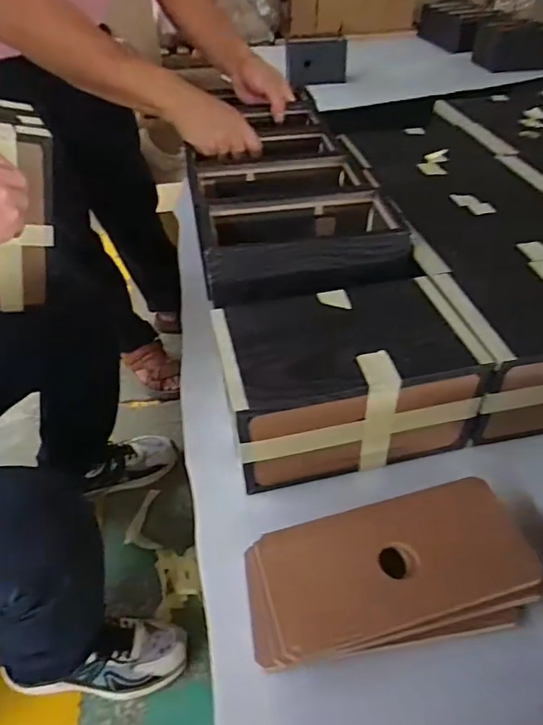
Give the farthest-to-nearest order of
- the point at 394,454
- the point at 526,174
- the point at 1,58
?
1. the point at 1,58
2. the point at 526,174
3. the point at 394,454

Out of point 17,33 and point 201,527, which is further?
point 17,33

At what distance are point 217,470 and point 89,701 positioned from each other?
20.80 inches

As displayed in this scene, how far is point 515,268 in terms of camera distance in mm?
536

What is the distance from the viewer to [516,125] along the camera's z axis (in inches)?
31.63

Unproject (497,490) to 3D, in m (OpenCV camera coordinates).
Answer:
(0.218, 0.124, 0.476)

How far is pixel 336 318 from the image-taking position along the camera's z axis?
461 millimetres

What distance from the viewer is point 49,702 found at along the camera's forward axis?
0.731 metres

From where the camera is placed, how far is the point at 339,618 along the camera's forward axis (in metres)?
0.481

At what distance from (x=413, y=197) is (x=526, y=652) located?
0.537m

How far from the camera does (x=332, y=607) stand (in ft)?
1.589

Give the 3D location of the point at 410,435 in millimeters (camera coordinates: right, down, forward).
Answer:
(124, 65, 445)

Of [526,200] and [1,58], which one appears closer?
[526,200]

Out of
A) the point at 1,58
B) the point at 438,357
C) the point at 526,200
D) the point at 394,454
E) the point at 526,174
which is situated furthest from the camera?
the point at 1,58

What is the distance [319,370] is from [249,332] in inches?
3.07

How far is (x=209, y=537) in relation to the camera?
1.382 ft

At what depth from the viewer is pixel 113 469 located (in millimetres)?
965

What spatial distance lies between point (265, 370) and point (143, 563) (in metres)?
0.657

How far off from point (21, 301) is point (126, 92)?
0.302 m

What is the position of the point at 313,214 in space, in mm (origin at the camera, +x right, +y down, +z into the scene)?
(50, -172, 608)

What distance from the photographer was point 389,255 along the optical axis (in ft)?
1.774

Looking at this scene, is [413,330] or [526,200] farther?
[526,200]

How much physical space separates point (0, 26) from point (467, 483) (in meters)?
0.725
